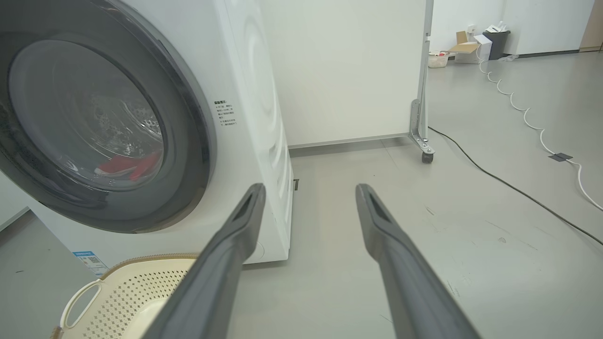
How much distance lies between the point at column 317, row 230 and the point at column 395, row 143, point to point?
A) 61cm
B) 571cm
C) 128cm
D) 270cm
A)
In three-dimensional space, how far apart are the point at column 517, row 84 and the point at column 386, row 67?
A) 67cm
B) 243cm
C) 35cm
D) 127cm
D)
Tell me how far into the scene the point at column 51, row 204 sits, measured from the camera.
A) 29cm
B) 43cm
B)
